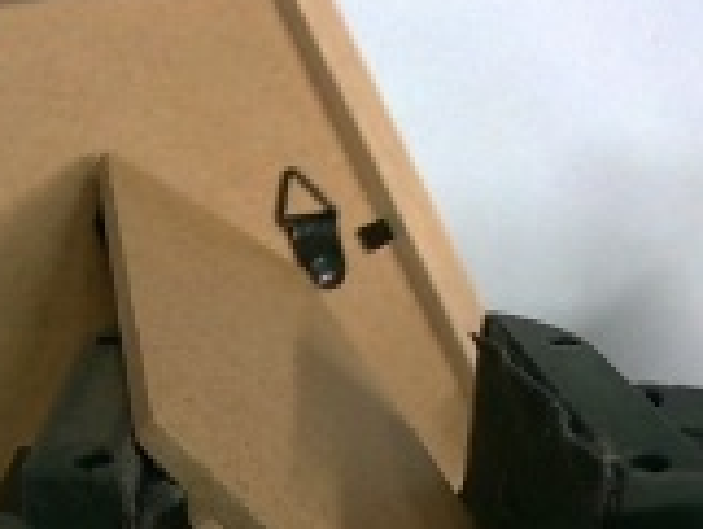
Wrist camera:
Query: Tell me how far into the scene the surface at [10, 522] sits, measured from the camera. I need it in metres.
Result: about 0.067 m
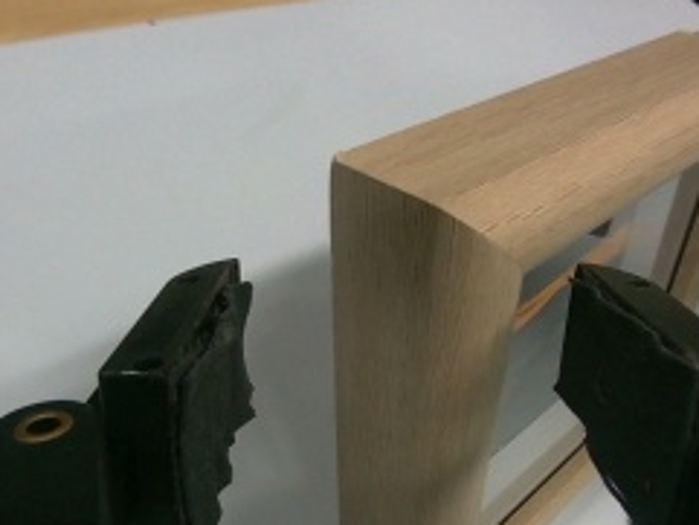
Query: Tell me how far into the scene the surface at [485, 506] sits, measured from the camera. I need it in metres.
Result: about 0.142 m
